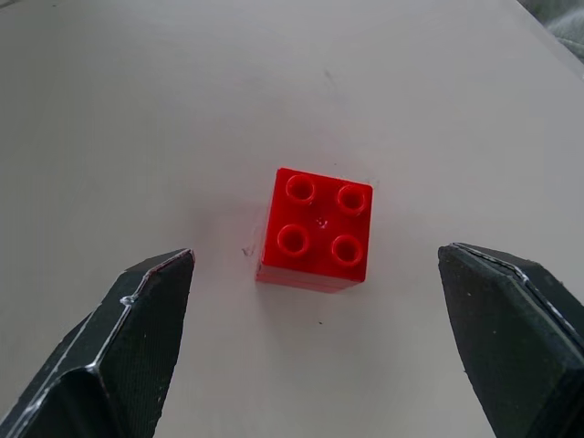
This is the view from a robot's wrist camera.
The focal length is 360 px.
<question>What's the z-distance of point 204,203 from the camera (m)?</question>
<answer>That's 0.137 m.</answer>
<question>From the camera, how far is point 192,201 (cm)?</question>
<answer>Maybe 13.7 cm.</answer>
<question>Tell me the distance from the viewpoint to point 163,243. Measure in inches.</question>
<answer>It's about 5.1 in away.</answer>
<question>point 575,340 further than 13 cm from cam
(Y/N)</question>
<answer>N</answer>
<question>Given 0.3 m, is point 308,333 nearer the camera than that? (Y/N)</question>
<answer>Y</answer>
